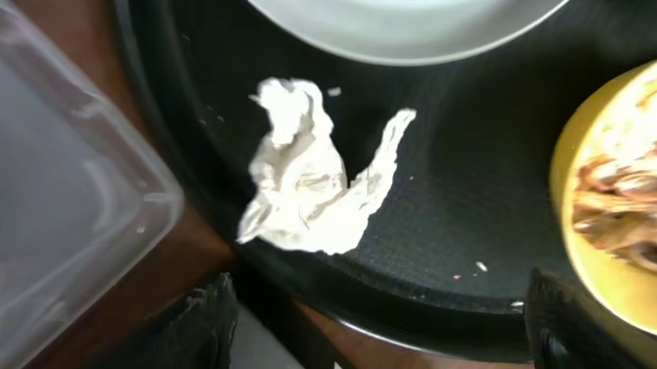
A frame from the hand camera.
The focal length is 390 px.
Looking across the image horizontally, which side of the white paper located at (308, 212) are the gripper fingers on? right
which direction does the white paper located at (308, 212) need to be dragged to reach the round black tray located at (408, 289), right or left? right
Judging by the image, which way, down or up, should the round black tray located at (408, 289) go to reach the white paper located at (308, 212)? up
